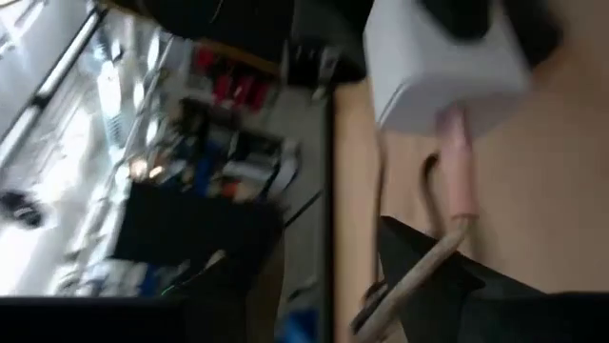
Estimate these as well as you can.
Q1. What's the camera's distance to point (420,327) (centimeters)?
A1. around 7.6 centimeters

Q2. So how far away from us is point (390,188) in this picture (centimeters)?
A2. around 38.0 centimeters

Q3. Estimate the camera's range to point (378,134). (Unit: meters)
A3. around 0.439 meters

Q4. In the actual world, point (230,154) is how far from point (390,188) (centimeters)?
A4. around 322.4 centimeters

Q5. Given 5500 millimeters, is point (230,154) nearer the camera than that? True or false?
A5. true

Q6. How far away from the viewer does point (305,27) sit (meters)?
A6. around 0.151 meters

